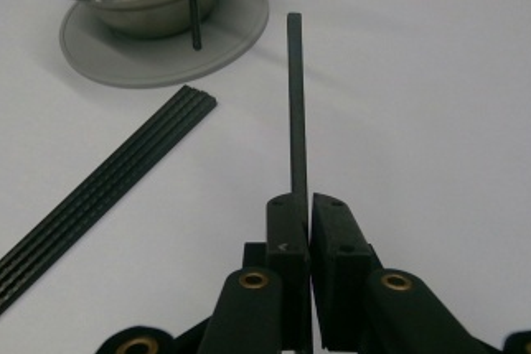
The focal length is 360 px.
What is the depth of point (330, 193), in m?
0.19
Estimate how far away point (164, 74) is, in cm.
23.7
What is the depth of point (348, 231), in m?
0.08
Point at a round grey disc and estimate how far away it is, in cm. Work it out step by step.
Location: (121, 61)
Endpoints: (61, 47), (256, 40)
Apparent size = sqrt((256 - 61)^2 + (47 - 40)^2) = 195 px
True size ≈ 14.3 cm
Distance from the camera = focal length * true size / apparent size = 360 * 14.3 / 195 = 26.4 cm
